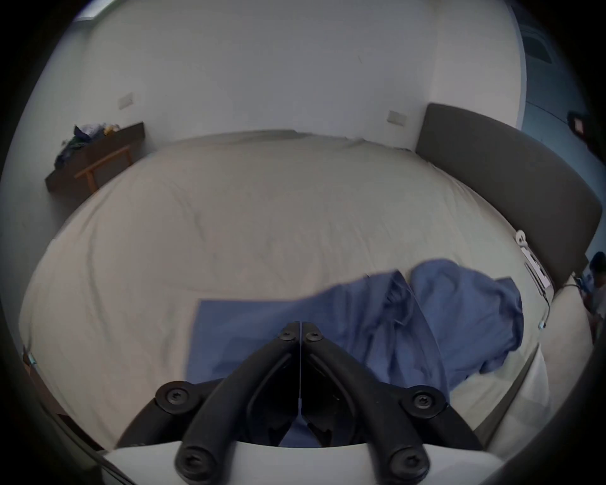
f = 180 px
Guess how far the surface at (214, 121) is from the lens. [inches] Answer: 38.8
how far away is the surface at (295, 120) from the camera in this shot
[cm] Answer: 107.9
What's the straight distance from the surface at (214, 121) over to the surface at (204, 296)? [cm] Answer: 133.2
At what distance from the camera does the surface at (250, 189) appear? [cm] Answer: 39.1
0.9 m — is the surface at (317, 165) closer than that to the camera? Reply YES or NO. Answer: YES.
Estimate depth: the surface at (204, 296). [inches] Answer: 7.5
